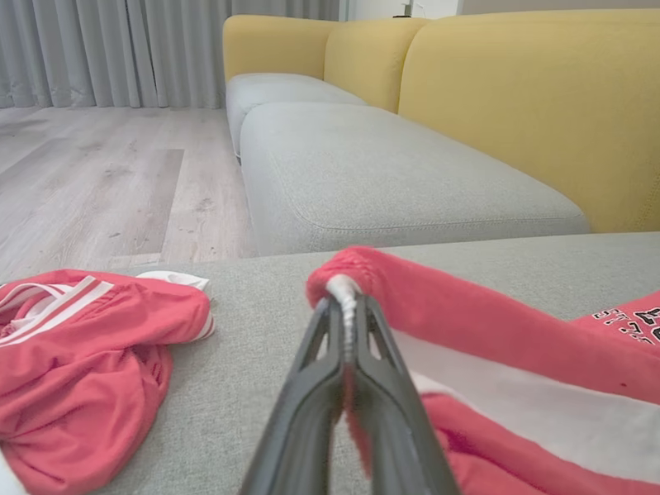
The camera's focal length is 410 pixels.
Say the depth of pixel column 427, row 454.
roughly 0.062 m
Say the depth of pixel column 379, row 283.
roughly 0.116 m
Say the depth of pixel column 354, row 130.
roughly 1.043 m
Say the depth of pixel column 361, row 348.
roughly 0.082 m
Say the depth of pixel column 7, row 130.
roughly 2.484 m
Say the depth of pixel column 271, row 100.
roughly 1.591 m
